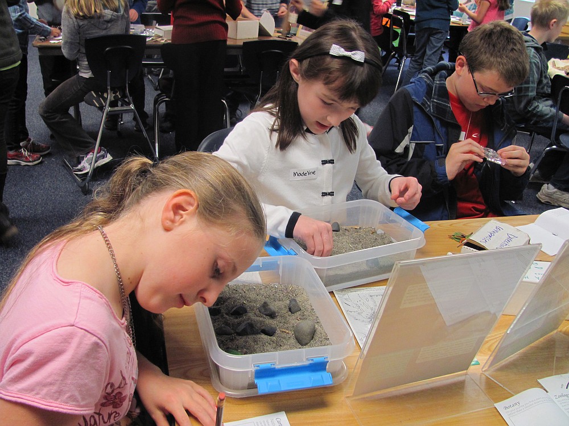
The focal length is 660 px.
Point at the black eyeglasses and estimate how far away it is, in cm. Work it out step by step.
Location: (489, 93)
Endpoints: (468, 71), (510, 97)
Size in pixels = √((510 − 468)² + (97 − 71)²) = 49 px
True size ≈ 14.0 cm
Depth = focal length × true size ÷ size in pixels = 660 × 14.0 ÷ 49 = 188.6 cm
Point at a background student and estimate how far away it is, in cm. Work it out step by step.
Location: (316, 137)
Endpoints: (296, 237), (338, 19)
Size in pixels = √((338 − 296)² + (237 − 19)²) = 222 px
True size ≈ 55.1 cm
Depth = focal length × true size ÷ size in pixels = 660 × 55.1 ÷ 222 = 163.8 cm
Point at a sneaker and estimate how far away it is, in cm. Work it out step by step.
Location: (88, 159)
Endpoints: (73, 171), (108, 153)
Size in pixels = √((108 − 73)² + (171 − 153)²) = 39 px
True size ≈ 18.8 cm
Depth = focal length × true size ÷ size in pixels = 660 × 18.8 ÷ 39 = 318.2 cm
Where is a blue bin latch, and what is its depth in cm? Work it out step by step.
Location: (292, 376)
Endpoints: (255, 380), (331, 374)
Size in pixels = √((331 − 255)² + (380 − 374)²) = 76 px
True size ≈ 13.2 cm
Depth = focal length × true size ÷ size in pixels = 660 × 13.2 ÷ 76 = 114.6 cm
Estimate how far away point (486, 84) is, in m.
1.86
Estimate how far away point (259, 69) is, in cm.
334.1
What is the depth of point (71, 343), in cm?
100.6
